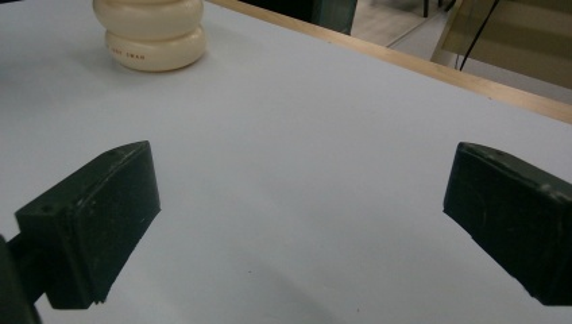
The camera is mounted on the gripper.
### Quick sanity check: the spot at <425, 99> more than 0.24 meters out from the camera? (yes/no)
Yes.

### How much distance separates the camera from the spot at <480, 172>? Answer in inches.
I'd estimate 3.0 inches.

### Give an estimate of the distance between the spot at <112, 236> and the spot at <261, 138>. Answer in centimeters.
It comes to 17.3 centimeters.

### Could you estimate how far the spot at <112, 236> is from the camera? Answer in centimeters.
I'd say 6.8 centimeters.

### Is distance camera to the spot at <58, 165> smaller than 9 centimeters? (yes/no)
No.

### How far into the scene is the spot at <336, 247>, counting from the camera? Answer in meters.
Looks like 0.170 meters.

